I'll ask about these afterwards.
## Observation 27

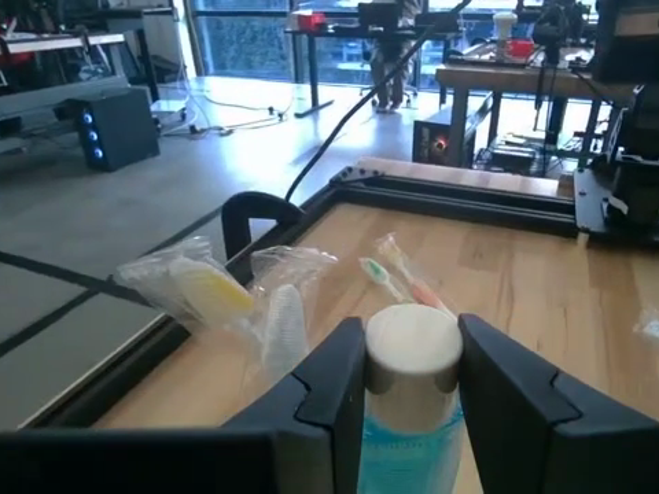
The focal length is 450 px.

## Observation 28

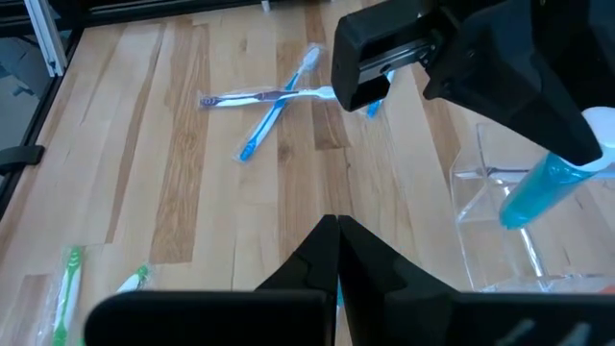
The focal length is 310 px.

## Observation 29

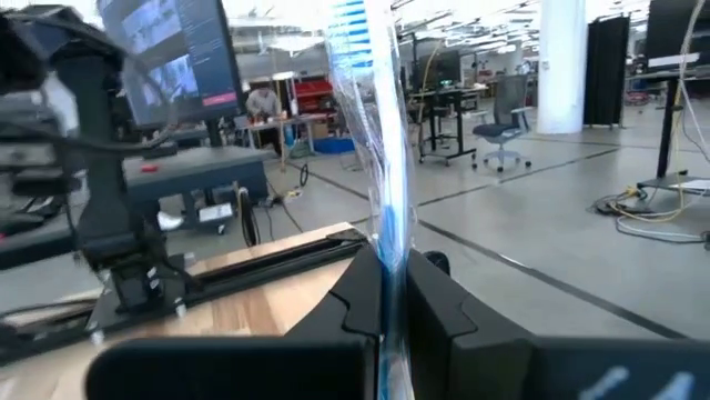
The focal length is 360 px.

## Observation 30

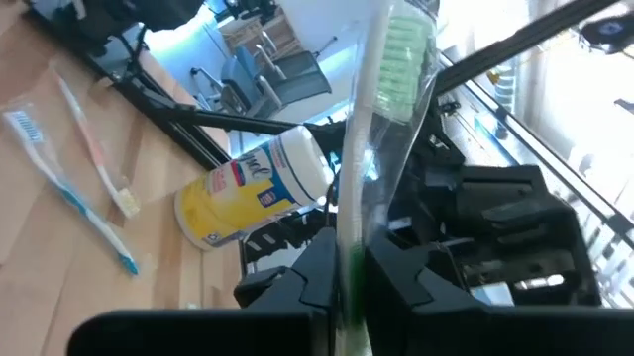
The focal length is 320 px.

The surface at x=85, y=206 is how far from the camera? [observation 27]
roughly 9.1 feet
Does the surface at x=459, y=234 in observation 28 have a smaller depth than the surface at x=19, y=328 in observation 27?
yes
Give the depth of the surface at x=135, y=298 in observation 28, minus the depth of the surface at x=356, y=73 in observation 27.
-15.0 feet
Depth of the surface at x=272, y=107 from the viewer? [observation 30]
roughly 7.6 feet
